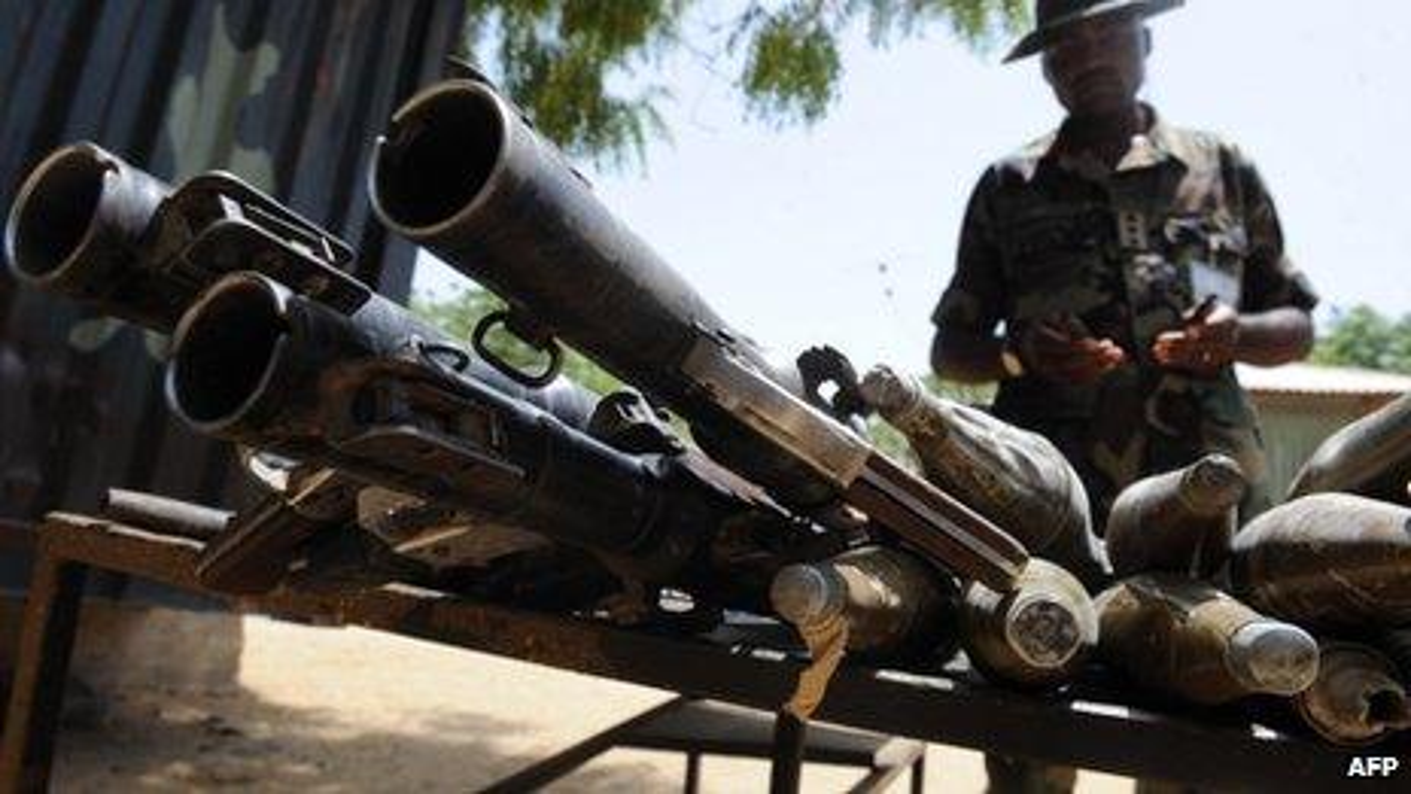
For the gun barrel near (667, 336), the width is 5 centimetres.
The distance between the lens and the gun barrel near (667, 336) is 90 centimetres.
The estimated depth of the rocket launcher tube near (436, 433) from the camera is 85 centimetres.
